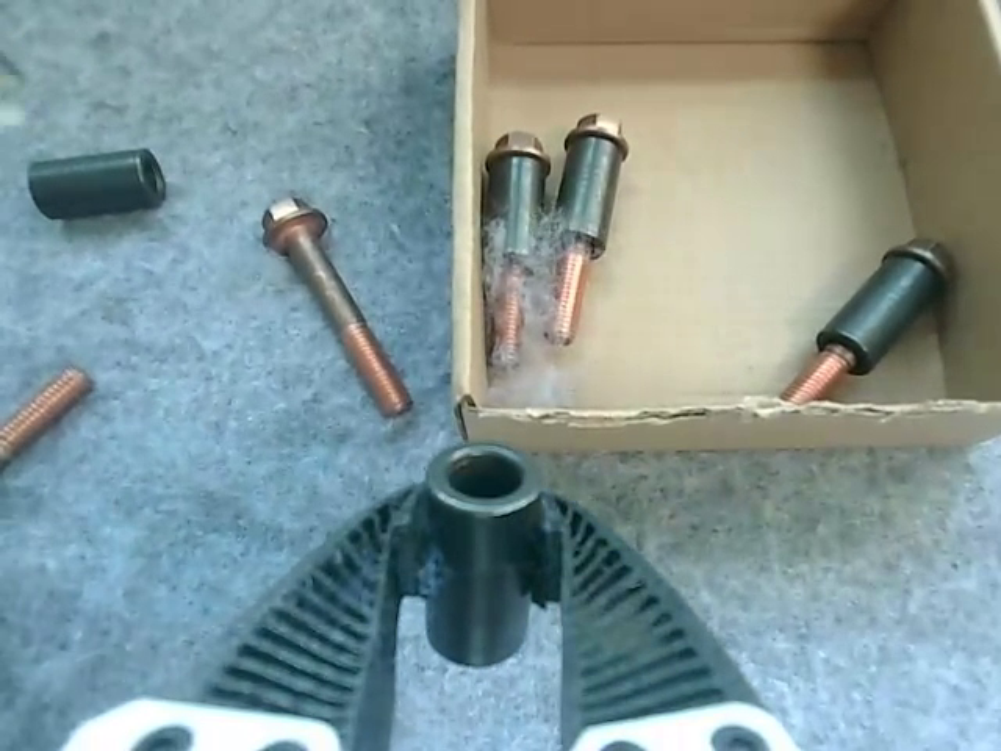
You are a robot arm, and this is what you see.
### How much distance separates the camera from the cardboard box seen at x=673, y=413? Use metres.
0.16 metres

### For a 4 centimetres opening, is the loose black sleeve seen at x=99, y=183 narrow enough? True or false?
true

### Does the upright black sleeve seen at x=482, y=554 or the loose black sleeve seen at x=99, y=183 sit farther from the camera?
the loose black sleeve

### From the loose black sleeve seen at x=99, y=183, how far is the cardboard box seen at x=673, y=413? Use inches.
7 inches

